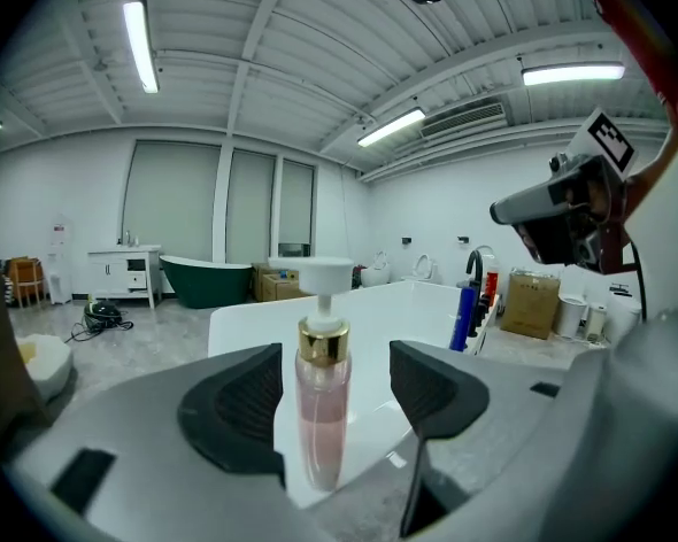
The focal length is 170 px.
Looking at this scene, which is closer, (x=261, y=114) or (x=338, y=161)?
(x=261, y=114)

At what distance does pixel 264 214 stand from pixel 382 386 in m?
3.329

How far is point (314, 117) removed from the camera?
2.277m

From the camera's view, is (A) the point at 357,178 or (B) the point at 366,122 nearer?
(B) the point at 366,122

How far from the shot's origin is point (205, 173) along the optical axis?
2315 millimetres

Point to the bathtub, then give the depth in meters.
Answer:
(422, 311), 1.373 meters

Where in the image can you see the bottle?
(322, 410)

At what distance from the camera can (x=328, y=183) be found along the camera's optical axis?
366.8cm

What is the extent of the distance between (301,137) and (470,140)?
304.3cm

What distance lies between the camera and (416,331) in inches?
53.33

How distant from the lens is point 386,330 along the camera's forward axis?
127.8cm

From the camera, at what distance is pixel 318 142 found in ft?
10.022

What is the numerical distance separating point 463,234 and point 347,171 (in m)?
3.010

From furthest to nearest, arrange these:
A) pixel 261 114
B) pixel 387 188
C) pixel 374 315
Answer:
pixel 387 188 → pixel 261 114 → pixel 374 315

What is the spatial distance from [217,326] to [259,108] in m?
3.195

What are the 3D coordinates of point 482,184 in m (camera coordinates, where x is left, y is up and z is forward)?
(-2.481, 1.464, 2.288)

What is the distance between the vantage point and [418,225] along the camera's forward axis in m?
3.410

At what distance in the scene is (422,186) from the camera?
126.84 inches

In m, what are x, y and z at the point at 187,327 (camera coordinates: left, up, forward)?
(1.643, -0.646, 1.503)
